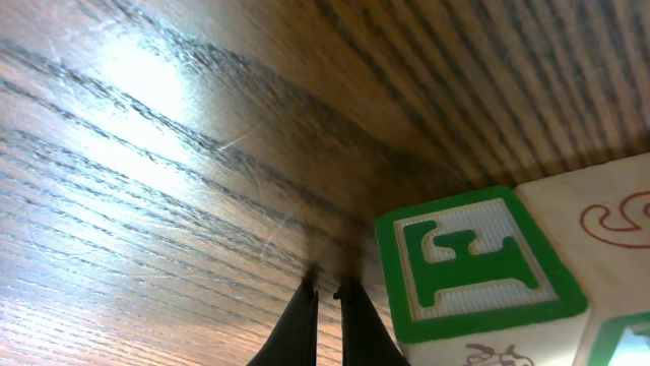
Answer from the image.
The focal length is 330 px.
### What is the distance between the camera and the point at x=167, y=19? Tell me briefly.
The depth of the point at x=167, y=19 is 48 mm.

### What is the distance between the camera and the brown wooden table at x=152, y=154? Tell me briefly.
The depth of the brown wooden table at x=152, y=154 is 64 mm.

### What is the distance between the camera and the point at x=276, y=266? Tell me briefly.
The depth of the point at x=276, y=266 is 88 mm.

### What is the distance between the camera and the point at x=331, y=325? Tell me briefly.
The depth of the point at x=331, y=325 is 109 mm.

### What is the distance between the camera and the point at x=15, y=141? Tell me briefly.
The depth of the point at x=15, y=141 is 61 mm.

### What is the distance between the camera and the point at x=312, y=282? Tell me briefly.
The depth of the point at x=312, y=282 is 93 mm.

